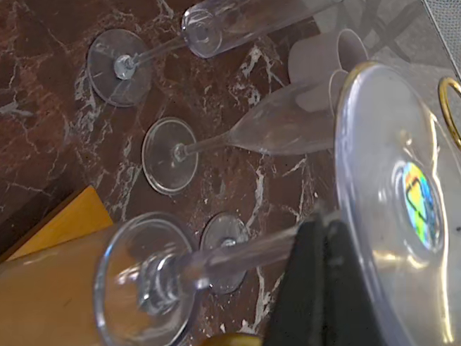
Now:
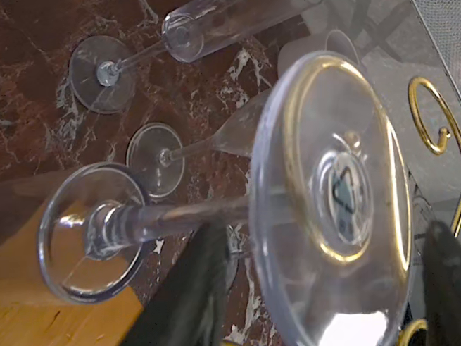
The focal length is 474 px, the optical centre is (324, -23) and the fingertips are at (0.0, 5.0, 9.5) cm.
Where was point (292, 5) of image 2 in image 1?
[306, 6]
